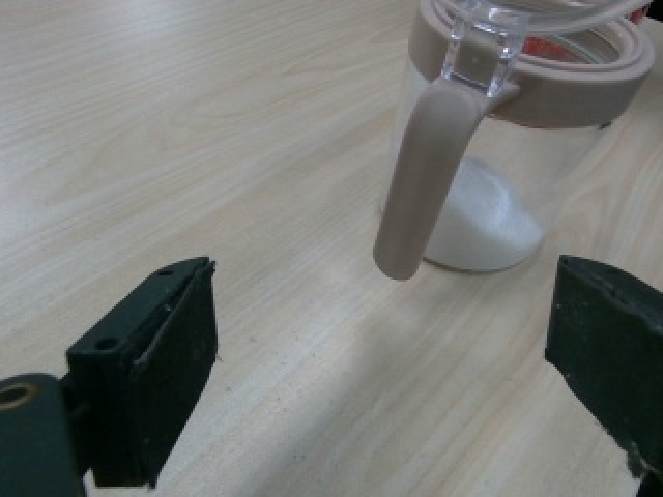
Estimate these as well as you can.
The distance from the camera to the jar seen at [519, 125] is 0.14 m.
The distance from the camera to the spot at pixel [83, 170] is 0.22 m.
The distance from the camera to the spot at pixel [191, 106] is 0.26 m.
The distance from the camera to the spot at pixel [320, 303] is 0.18 m.
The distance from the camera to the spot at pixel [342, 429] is 0.15 m.
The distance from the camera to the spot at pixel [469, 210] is 0.17 m.
